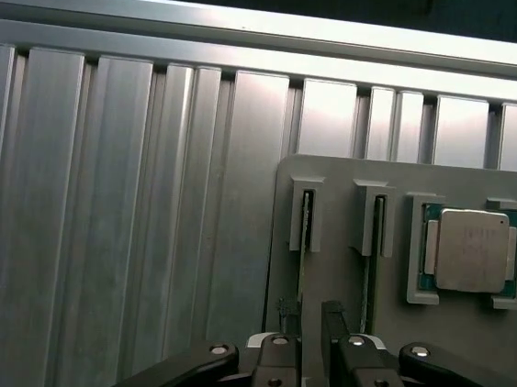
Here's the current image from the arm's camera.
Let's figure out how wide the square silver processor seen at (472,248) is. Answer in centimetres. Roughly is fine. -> 4 cm
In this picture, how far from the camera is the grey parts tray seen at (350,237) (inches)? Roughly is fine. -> 8 in
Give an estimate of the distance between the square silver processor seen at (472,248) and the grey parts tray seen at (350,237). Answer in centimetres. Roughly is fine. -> 6 cm
